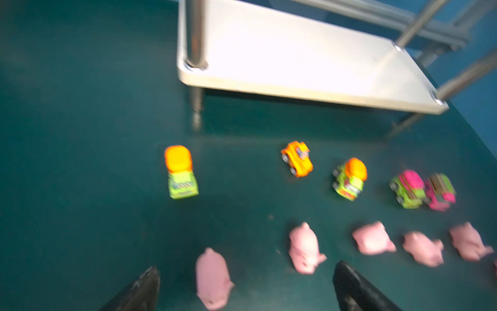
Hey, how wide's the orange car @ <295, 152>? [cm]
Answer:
3.2 centimeters
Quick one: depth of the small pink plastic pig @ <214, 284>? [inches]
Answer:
6.3 inches
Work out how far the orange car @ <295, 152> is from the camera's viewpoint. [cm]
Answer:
24.9 centimeters
